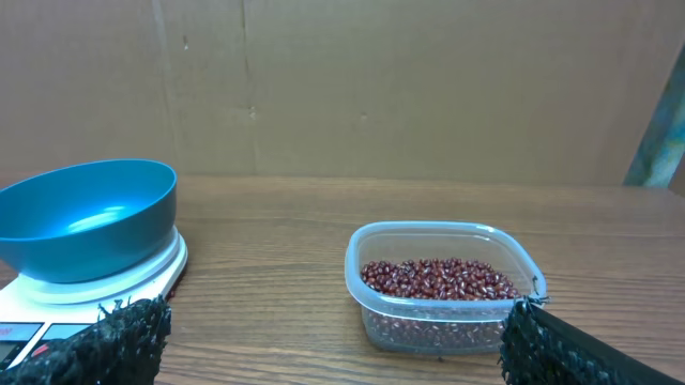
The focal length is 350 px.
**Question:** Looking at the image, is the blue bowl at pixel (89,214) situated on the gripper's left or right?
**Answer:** left

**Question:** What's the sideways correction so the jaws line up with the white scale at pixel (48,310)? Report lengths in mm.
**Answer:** left 260

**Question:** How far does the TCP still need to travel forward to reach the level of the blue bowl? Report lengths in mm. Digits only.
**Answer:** 282

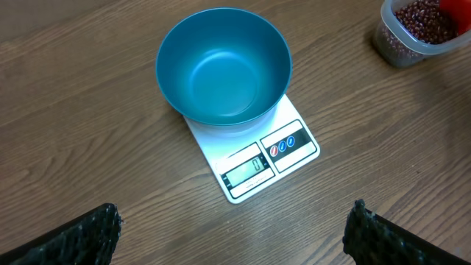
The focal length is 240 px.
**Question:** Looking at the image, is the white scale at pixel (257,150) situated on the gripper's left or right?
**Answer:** right

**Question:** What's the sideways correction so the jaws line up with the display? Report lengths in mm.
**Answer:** right 21

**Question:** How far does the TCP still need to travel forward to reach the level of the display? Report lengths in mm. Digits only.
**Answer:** 209

